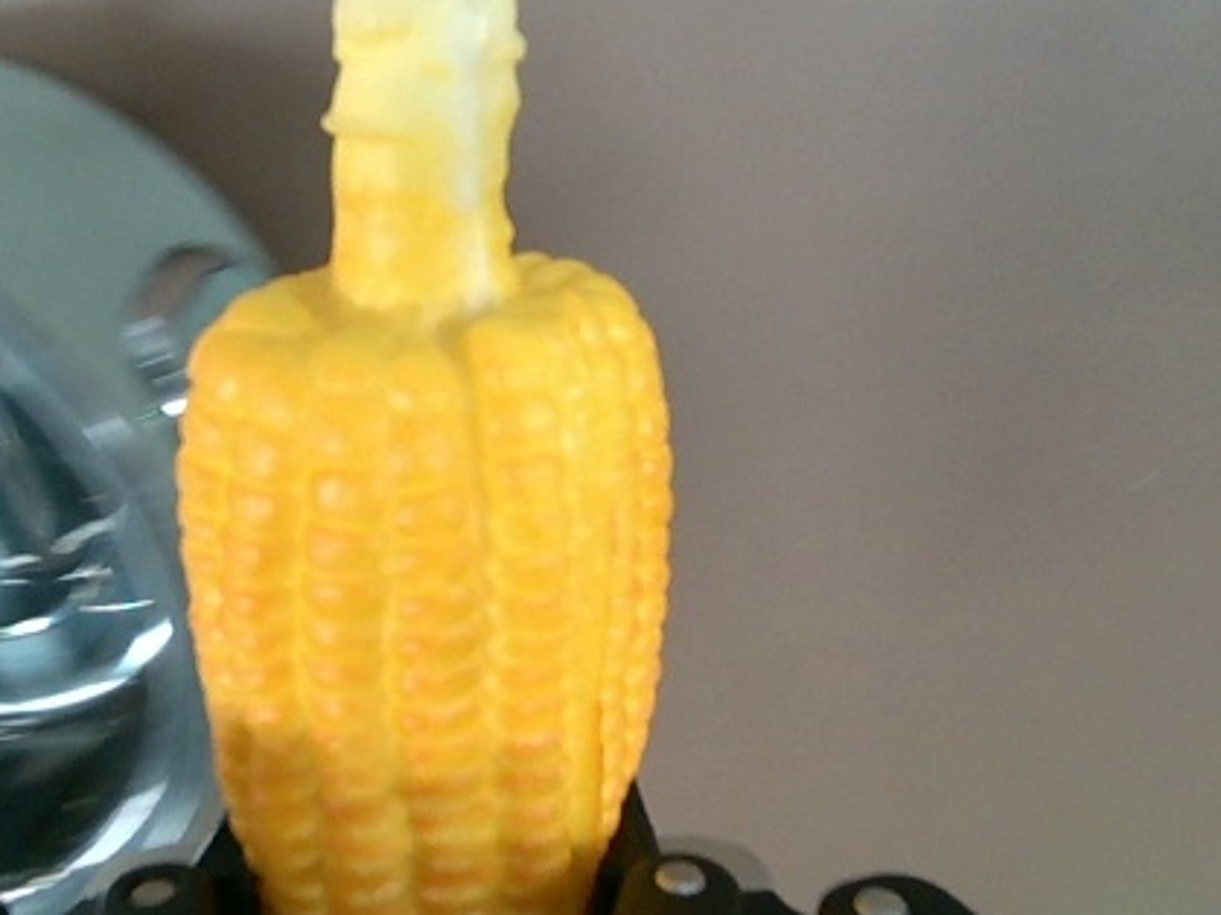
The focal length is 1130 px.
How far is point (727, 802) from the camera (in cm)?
43.8
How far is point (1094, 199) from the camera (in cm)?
33.7
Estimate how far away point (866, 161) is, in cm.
33.5
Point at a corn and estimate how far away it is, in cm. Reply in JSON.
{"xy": [429, 453], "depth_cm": 9.9}
